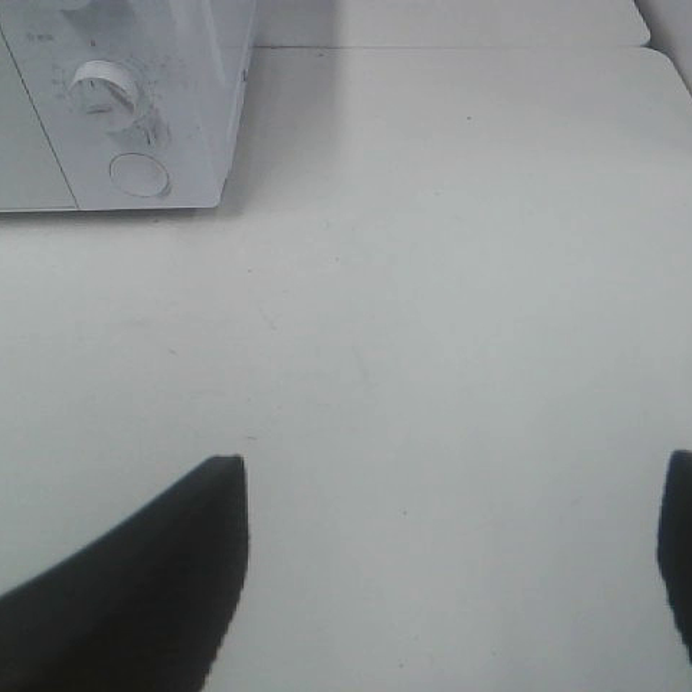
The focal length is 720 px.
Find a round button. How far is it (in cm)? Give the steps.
Location: (136, 173)
Opposite edges: (110, 175), (167, 175)
Size in the image = 167 - 110 = 57 px
True size ~ 3.6 cm
Depth = focal length * true size / size in the image = 720 * 3.6 / 57 = 45.5 cm
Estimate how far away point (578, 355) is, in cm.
45.4
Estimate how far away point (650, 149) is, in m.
0.603
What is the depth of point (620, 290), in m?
0.493
